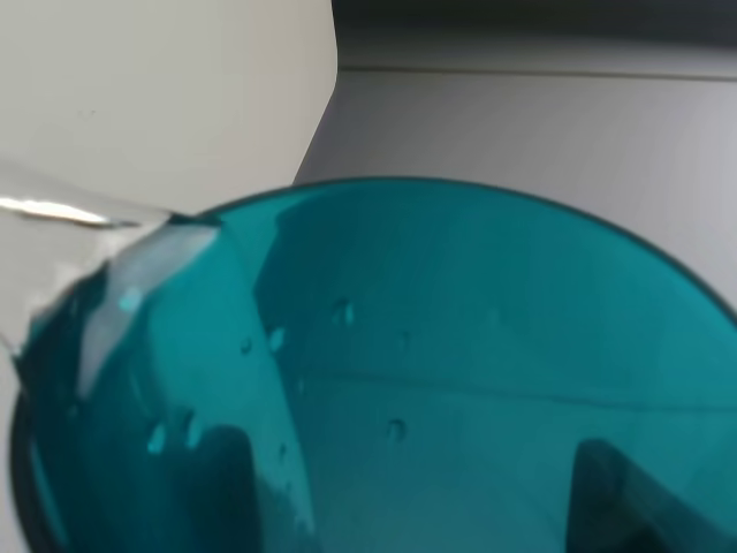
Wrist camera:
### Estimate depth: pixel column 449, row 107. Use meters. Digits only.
0.595

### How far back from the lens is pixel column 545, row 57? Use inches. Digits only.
23.8

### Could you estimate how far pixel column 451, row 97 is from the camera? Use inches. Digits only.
23.6

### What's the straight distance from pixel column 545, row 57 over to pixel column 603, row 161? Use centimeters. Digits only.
11.5

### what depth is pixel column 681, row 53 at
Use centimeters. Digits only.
60.4

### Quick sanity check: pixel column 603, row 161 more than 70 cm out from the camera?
nope

